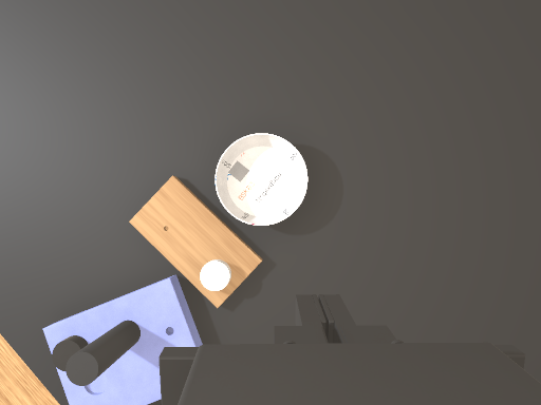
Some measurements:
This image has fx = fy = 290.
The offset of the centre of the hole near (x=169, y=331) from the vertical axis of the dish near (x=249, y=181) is 0.180m.
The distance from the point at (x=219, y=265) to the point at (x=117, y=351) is 0.113m.
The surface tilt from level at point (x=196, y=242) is 0°.
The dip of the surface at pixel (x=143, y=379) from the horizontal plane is 0°.
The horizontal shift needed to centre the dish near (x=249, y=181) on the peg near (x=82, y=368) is 0.207m.
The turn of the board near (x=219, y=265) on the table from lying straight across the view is 43°.
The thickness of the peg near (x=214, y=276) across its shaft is 0.030m.
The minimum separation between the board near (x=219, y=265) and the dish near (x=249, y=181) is 0.017m.
